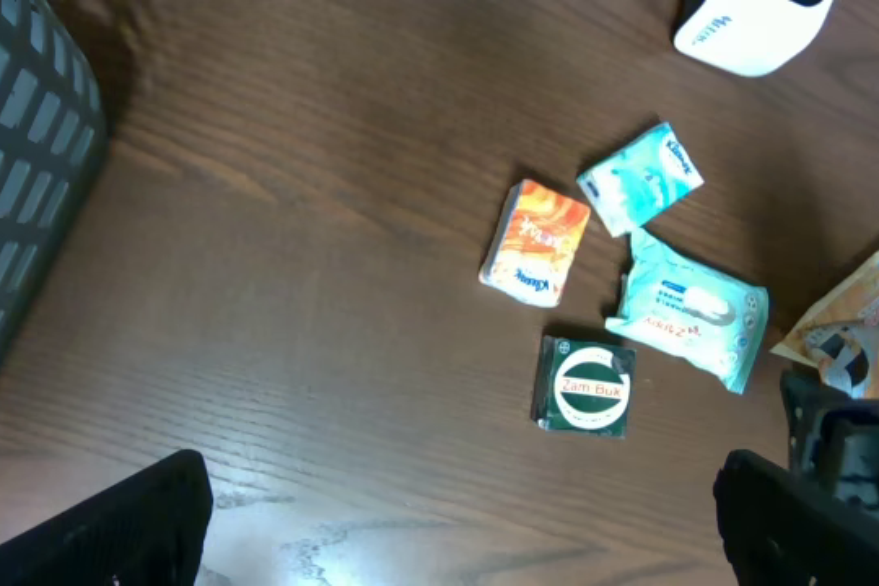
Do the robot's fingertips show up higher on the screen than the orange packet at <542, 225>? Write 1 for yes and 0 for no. 0
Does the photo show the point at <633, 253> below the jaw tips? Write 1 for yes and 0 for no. 0
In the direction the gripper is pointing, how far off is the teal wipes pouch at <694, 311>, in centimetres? approx. 25.6cm
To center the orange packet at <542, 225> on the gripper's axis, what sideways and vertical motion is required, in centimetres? right: 5.6cm, down: 4.1cm
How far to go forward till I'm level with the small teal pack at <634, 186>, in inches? approx. 11.5in
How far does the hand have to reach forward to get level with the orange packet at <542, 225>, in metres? approx. 0.265m
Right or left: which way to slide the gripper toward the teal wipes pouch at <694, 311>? right
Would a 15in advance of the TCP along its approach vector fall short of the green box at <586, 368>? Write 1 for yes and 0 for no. 0
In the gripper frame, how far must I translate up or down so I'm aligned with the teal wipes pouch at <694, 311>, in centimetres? down: 10.2cm
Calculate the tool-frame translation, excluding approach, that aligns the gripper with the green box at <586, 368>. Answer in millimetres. right: 87mm, down: 131mm
